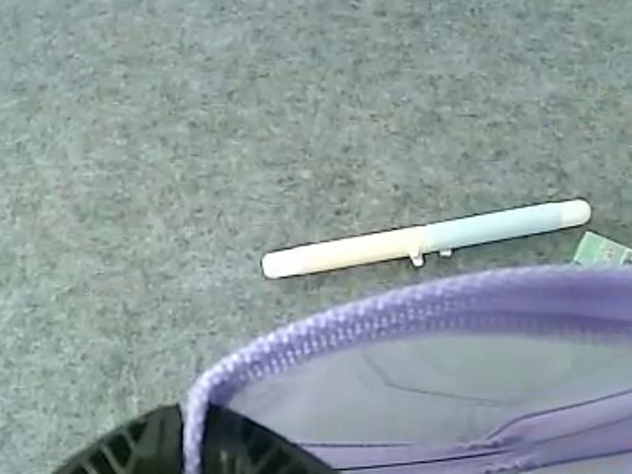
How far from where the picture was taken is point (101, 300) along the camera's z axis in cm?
31.7

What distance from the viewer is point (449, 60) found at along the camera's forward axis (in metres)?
0.36

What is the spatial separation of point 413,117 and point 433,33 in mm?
43

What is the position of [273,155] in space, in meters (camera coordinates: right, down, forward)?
(-0.018, -0.034, 0.344)

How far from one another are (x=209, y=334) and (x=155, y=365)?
0.078ft

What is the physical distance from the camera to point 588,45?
1.199 ft

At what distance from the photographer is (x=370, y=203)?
1.098 ft

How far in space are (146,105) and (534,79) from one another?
0.17m

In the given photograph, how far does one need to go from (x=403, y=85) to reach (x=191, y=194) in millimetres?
103

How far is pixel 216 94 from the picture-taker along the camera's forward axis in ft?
1.17

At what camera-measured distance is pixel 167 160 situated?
0.34 meters

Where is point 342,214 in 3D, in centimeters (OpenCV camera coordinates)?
(1.1, -0.9, 33.3)

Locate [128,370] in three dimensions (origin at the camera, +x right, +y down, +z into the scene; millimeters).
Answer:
(-72, 51, 306)

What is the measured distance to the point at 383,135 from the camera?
347 mm

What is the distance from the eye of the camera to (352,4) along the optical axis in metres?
0.37

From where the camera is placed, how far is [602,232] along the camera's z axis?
13.05 inches

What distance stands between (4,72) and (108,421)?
167mm

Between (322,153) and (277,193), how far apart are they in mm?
26
